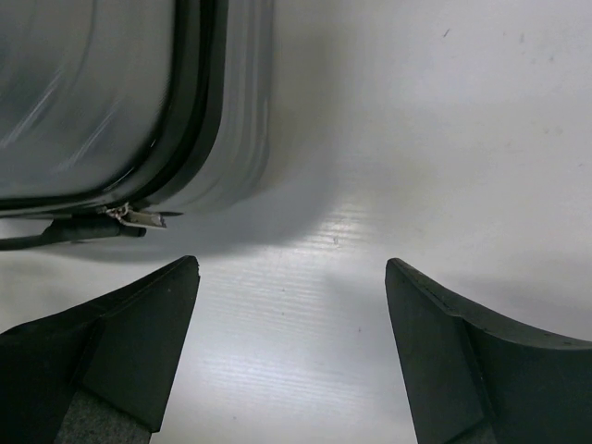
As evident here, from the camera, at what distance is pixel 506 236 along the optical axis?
0.734ft

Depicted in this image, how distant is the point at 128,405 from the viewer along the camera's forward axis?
0.091 m

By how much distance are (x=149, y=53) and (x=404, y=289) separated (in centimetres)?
11.8

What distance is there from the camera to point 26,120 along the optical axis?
0.103 meters

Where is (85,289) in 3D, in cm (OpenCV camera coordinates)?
(-19.1, 6.1, 31.4)

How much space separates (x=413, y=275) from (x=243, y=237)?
176 millimetres

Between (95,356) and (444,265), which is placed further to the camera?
(444,265)

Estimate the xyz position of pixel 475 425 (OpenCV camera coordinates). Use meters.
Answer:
(0.034, 0.041, 0.072)

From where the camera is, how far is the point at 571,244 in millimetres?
213

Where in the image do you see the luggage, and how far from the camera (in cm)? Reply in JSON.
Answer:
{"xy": [92, 92], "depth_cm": 11.1}

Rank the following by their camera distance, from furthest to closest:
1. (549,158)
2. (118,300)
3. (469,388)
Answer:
(549,158)
(118,300)
(469,388)

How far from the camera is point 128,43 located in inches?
4.57

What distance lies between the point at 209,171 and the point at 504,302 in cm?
19.1

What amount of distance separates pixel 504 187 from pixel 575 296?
0.246ft

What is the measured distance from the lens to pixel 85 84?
0.355 ft

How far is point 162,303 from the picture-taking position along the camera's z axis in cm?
11.2

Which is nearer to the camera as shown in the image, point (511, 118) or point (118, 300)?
point (118, 300)

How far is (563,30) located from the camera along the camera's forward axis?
225 millimetres
